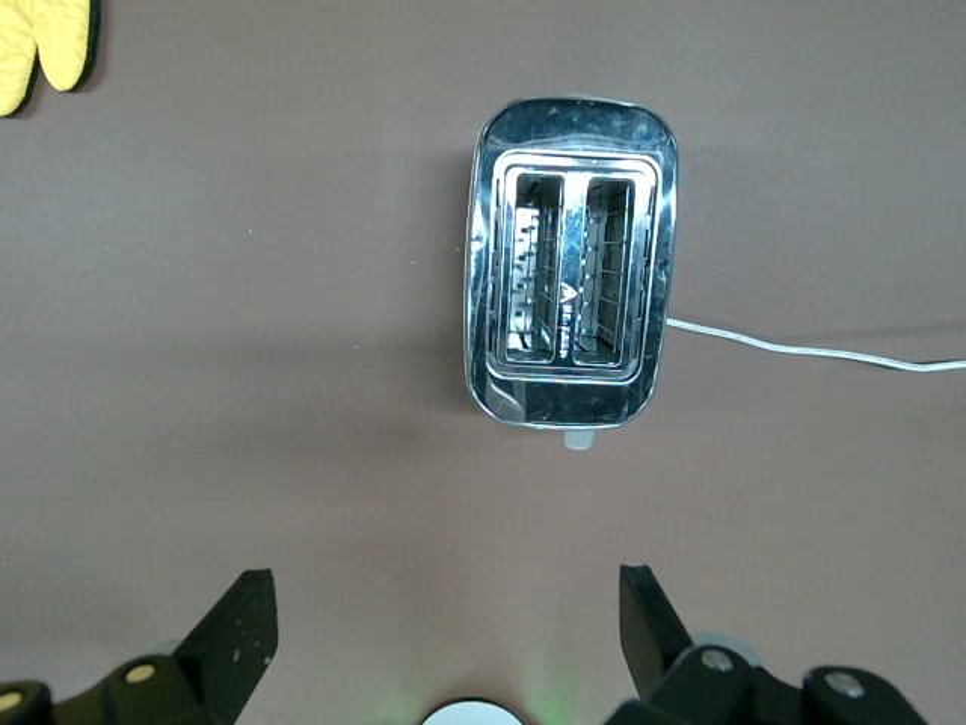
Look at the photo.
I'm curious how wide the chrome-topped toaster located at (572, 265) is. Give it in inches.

About 6.2in.

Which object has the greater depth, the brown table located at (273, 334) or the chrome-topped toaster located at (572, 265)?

The brown table.

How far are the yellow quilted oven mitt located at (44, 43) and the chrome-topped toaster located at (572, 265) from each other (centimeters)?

About 55.4cm.

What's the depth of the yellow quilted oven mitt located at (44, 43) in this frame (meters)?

About 0.556m.

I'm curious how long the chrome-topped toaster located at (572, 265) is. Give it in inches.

About 9.6in.

